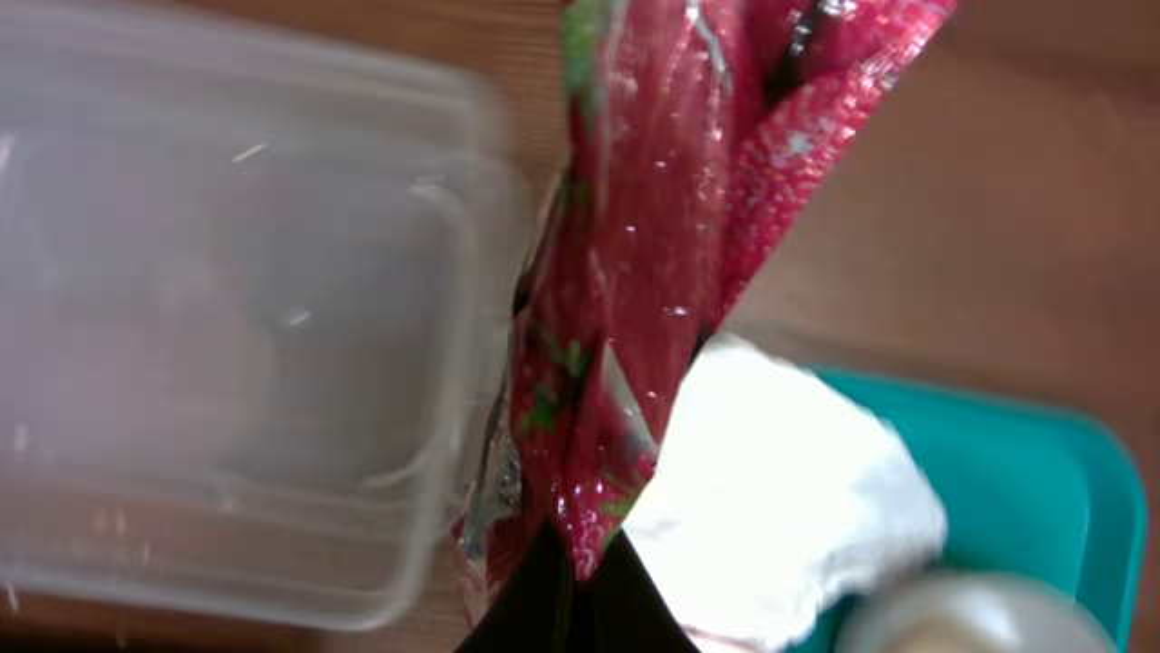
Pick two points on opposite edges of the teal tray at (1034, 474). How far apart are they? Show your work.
Physical size ~ 9.3 cm
Edge pixels: (945, 565), (1023, 403)
Size in pixels = sqrt((1023 - 945)**2 + (565 - 403)**2) = 180 px
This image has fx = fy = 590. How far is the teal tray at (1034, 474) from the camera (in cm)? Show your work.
Distance = focal length * physical size / size in pixels = 590 * 9.3 / 180 = 30.5 cm
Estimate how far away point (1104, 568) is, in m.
0.298
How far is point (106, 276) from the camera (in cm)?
28.2
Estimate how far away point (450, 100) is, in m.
0.294
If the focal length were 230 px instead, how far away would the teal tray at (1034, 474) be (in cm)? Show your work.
Distance = focal length * physical size / size in pixels = 230 * 9.3 / 180 = 11.9 cm
